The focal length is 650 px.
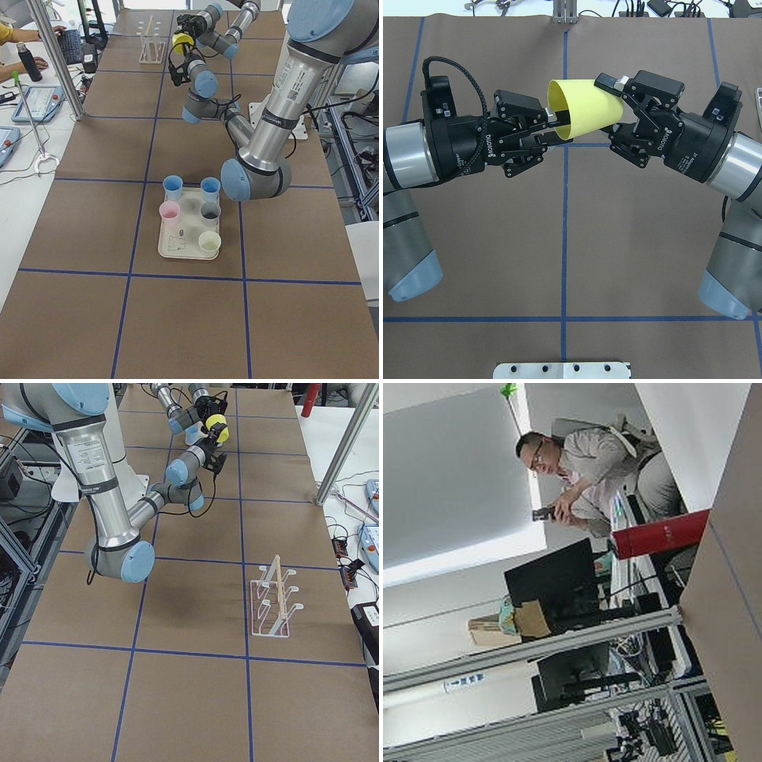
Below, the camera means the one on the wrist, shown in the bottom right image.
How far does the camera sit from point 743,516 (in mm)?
1009

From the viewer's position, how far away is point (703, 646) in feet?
4.631

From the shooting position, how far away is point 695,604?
138.8cm

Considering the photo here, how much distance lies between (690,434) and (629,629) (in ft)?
1.479

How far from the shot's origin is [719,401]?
1.267 meters

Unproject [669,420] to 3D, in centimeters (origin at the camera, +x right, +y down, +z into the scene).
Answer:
(22.9, -36.3, 159.0)

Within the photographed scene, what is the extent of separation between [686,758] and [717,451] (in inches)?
42.07

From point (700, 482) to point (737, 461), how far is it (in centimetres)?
50.8

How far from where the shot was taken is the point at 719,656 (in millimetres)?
1316

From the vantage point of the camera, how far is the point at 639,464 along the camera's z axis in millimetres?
2847

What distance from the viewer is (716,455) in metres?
1.356

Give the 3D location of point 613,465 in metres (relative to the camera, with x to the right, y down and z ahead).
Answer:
(0.180, -0.468, 2.894)

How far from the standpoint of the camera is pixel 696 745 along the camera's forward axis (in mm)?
1982

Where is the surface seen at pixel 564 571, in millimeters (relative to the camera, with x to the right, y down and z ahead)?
(-28, -3, 2293)

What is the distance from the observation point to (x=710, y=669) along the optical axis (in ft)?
4.578
